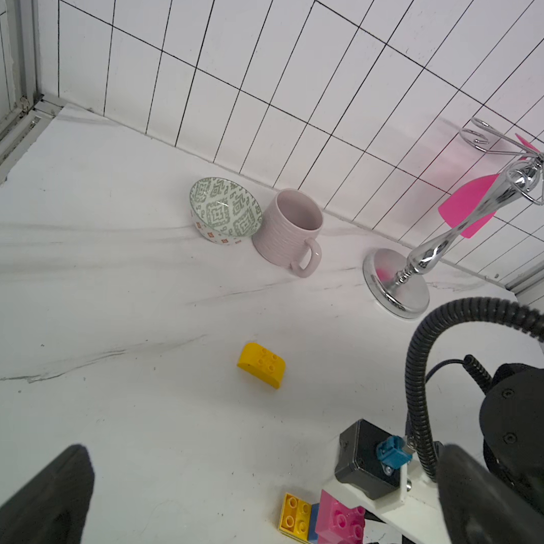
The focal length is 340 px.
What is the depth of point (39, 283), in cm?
39.3
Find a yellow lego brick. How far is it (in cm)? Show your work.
Pixel: (259, 361)
Opposite edges: (242, 352), (283, 376)
Span in pixels = √((283 - 242)² + (376 - 352)²) = 48 px
True span ≈ 6.2 cm
Distance = focal length × true span / span in pixels = 340 × 6.2 / 48 = 43.9 cm
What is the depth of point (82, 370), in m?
0.364
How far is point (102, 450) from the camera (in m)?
0.333
